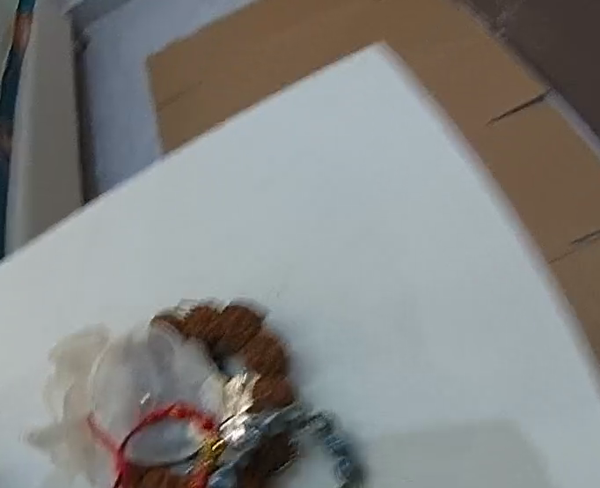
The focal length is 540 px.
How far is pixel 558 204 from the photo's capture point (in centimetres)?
70.3

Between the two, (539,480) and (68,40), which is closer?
(539,480)

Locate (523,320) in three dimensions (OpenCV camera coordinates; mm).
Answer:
(85, 24, 192)

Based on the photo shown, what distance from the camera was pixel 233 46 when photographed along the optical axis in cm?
118.4

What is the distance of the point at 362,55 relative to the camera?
0.991 feet

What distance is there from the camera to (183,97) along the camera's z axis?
1.149 metres

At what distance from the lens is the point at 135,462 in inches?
7.63

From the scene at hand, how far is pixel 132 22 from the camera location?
1477 millimetres

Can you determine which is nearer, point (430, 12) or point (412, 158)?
point (412, 158)

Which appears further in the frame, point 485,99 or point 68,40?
point 68,40

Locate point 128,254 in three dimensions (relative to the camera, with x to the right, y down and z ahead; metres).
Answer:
(-0.094, 0.004, 0.290)

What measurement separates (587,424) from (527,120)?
732 mm

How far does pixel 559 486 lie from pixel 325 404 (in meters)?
0.095

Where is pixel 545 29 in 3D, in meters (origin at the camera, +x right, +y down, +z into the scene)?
(0.381, -0.339, 0.723)

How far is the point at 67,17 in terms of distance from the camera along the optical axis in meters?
1.424

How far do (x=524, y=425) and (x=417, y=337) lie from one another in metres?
0.054

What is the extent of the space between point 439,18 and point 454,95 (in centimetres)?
22.9

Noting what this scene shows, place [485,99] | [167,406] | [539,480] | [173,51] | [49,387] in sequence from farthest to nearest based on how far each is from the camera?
[173,51] → [485,99] → [49,387] → [167,406] → [539,480]

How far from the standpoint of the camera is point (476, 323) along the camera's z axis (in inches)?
7.80

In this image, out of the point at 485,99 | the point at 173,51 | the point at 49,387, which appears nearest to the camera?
the point at 49,387

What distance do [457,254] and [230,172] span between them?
0.132m

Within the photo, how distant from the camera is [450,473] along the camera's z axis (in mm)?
173

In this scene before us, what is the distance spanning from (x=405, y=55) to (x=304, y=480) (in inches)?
36.10
